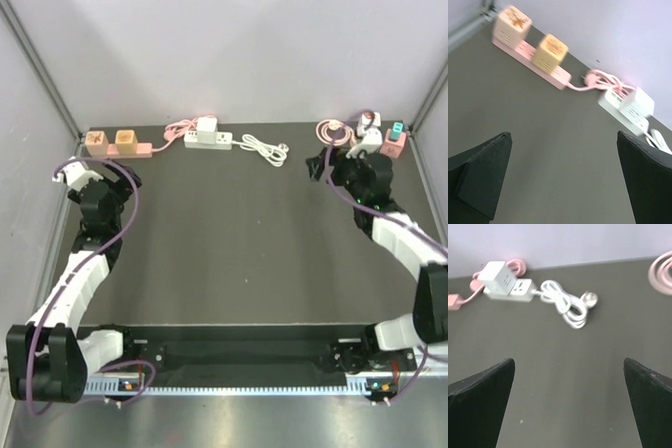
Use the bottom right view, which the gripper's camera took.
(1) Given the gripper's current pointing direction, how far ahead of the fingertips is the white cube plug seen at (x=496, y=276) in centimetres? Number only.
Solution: 31.4
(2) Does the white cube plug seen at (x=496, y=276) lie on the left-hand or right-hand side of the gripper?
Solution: left
